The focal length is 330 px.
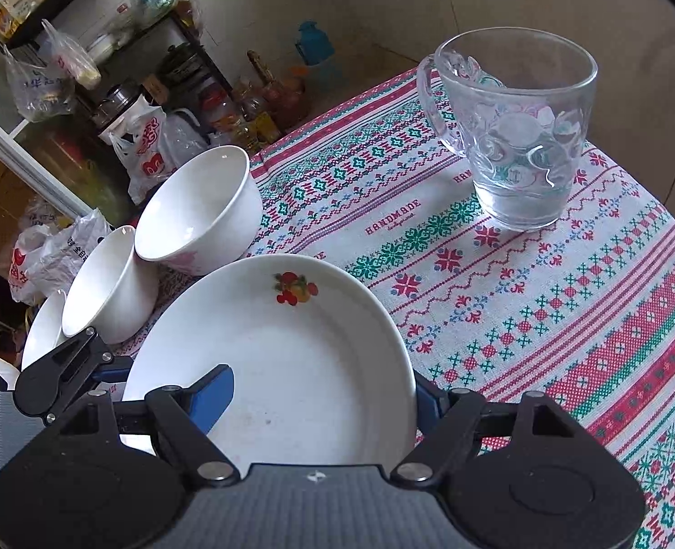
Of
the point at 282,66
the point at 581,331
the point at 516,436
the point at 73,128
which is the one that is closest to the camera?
the point at 516,436

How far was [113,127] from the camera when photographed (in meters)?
1.033

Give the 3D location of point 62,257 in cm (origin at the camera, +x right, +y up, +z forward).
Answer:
(-76.3, 6.1, 71.6)

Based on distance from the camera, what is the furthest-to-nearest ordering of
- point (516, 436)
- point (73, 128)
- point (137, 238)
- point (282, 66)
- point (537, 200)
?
point (282, 66)
point (73, 128)
point (137, 238)
point (537, 200)
point (516, 436)

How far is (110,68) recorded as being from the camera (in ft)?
3.516

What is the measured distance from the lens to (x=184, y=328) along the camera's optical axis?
0.183 meters

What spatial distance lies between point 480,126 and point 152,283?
0.886ft

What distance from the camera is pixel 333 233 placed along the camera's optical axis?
230 mm

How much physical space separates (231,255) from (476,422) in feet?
0.699

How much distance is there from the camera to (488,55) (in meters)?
0.144

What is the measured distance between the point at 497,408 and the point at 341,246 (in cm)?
15.5

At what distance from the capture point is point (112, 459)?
4.9 cm

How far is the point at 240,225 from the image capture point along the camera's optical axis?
0.236 meters

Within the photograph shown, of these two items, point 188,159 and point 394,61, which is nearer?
point 188,159

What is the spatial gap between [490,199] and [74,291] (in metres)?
0.362

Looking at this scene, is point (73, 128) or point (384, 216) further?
point (73, 128)

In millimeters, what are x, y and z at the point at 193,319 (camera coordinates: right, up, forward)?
(-84, -26, 184)

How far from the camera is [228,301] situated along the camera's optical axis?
0.187m

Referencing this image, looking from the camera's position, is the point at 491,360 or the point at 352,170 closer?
the point at 491,360

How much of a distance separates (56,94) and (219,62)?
791 mm

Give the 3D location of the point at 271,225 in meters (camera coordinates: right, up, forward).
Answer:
(-0.052, 0.038, 0.260)

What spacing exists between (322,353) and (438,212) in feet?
0.376

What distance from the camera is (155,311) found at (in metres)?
0.264
